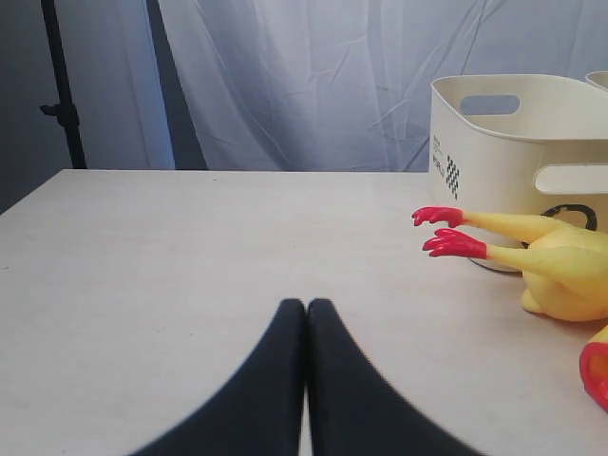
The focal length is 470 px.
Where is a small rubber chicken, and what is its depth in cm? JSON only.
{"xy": [562, 265], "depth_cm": 35.2}
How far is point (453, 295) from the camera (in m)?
0.436
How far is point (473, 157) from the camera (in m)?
0.434
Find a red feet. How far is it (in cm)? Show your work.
Position in the image: (431, 214)
Edge pixels: (412, 215), (463, 217)
Span in the image = sqrt((463 - 412)^2 + (217 - 215)^2) = 51 px
Physical span ≈ 4.1 cm
Depth = focal length * physical span / span in the image = 470 * 4.1 / 51 = 37.8 cm
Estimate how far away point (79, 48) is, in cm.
96.4
